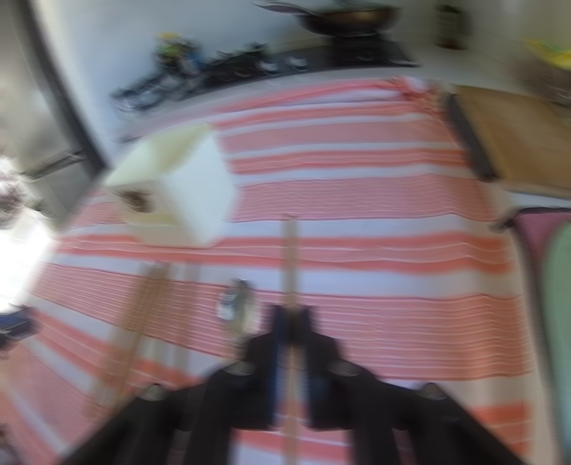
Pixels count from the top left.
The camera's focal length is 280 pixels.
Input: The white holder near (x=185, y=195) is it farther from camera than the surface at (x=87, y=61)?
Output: No
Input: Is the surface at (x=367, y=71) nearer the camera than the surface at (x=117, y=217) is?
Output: No
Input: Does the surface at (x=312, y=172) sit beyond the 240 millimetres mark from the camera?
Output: Yes
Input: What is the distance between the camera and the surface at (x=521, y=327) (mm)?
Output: ~183 millimetres
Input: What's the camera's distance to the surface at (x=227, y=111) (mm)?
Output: ~671 millimetres
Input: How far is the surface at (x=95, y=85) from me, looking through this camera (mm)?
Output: ~724 millimetres
